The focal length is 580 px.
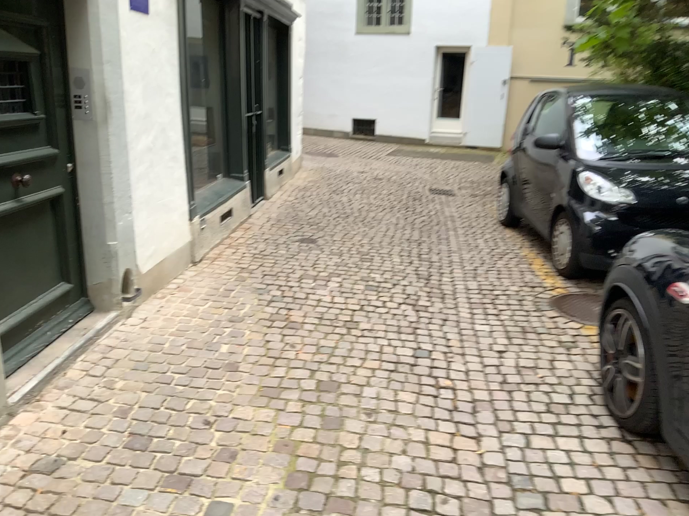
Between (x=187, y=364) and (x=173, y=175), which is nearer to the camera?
(x=187, y=364)

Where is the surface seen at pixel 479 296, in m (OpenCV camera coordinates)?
(1.00, 0.29, 4.30)

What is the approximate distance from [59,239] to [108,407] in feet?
3.23

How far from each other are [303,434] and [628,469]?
1.34m

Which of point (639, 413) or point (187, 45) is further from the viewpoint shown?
point (187, 45)

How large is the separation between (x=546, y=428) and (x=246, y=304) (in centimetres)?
205

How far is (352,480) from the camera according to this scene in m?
2.24

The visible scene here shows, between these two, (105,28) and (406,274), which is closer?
(105,28)

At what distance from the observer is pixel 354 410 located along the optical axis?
273 centimetres

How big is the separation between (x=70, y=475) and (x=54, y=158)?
1551mm

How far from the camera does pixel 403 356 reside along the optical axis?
3306 mm

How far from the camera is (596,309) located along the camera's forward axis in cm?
410

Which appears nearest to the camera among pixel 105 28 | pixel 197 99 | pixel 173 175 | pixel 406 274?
pixel 105 28

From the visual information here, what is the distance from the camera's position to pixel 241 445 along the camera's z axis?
2.42m

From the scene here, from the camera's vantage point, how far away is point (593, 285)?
4.56m

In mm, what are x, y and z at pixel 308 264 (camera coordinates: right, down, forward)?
(-295, 51, 4798)

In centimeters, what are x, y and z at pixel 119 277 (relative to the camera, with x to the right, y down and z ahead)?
(-133, 12, 341)

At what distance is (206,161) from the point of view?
15.7ft

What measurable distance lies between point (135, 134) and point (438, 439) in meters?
2.39

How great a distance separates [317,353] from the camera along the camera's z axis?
327 cm

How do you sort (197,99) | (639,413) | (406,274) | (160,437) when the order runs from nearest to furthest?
(160,437) < (639,413) < (197,99) < (406,274)

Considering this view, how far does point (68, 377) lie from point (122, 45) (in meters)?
1.77

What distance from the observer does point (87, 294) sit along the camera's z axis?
3269mm
